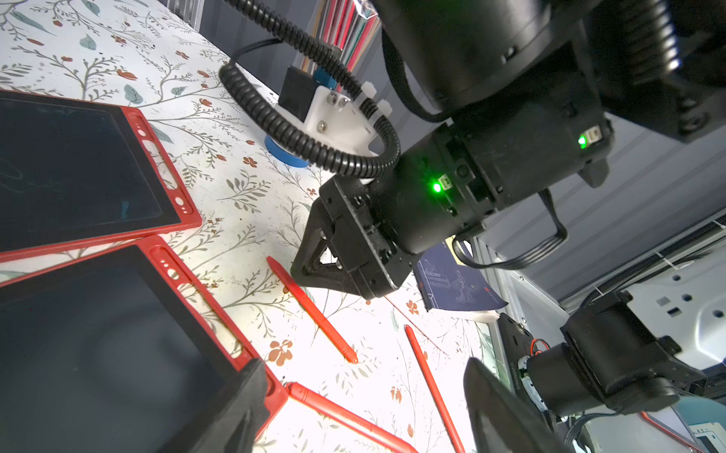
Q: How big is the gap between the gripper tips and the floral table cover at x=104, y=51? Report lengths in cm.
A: 40.6 cm.
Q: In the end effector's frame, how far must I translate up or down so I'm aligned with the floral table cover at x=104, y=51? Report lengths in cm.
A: 12.3 cm up.
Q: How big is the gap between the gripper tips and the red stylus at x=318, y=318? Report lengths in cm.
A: 12.8 cm.
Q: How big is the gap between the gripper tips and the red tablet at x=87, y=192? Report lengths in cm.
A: 21.8 cm.
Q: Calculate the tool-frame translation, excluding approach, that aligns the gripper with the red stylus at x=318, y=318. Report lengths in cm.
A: 3.7 cm left, 7.5 cm down.
